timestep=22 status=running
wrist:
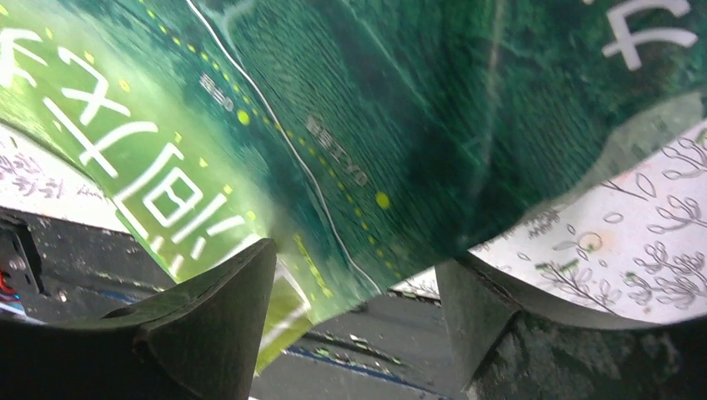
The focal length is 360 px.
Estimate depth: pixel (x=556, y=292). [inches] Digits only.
6.7
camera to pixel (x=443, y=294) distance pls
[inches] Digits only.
5.4
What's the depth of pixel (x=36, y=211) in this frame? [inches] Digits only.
12.0
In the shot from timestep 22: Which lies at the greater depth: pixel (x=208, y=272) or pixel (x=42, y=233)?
pixel (x=42, y=233)
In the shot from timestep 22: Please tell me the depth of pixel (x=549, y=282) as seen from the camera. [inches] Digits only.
6.7
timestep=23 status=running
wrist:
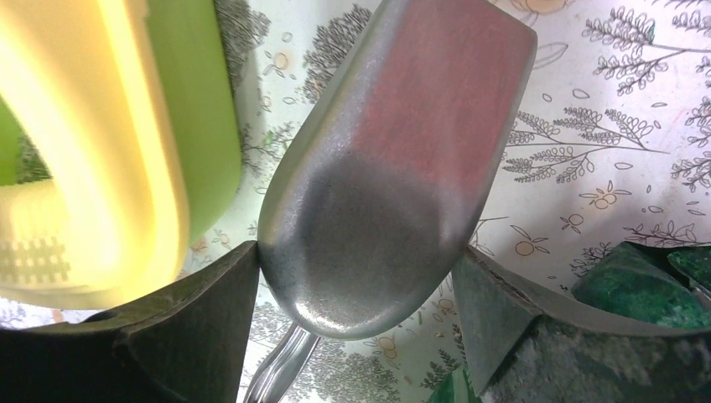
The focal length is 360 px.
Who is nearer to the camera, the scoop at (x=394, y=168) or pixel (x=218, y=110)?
scoop at (x=394, y=168)
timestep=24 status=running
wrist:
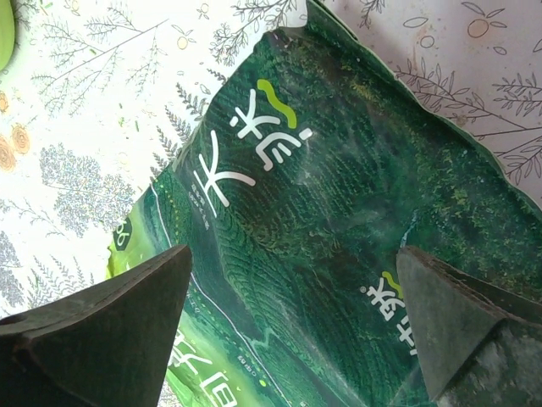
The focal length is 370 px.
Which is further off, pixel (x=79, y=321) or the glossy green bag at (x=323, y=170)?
glossy green bag at (x=323, y=170)
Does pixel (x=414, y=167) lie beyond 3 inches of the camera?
Yes.
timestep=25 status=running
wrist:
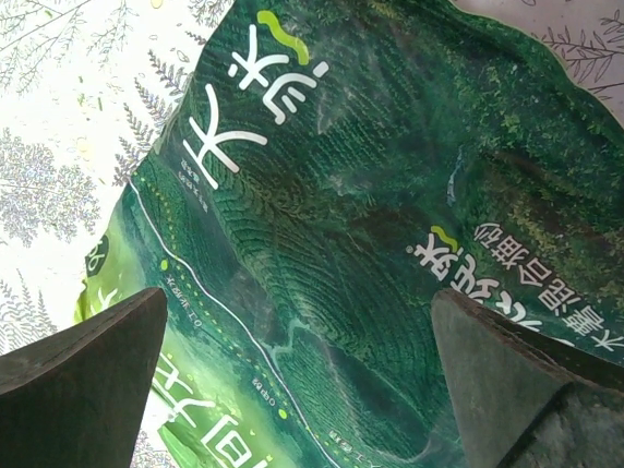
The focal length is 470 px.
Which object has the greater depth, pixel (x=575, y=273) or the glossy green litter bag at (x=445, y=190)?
glossy green litter bag at (x=445, y=190)
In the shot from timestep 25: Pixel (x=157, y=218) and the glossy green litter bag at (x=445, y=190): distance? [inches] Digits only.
5.1
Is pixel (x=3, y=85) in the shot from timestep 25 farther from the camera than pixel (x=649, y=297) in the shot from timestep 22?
Yes.
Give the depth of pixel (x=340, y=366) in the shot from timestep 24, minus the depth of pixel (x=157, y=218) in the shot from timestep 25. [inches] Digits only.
-2.3
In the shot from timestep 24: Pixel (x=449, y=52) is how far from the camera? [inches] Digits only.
6.7
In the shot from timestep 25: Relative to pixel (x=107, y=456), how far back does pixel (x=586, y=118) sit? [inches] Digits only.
2.4
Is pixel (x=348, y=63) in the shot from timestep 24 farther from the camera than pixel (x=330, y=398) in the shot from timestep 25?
No.
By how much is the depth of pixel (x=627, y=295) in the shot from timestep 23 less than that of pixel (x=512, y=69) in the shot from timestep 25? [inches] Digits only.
1.6
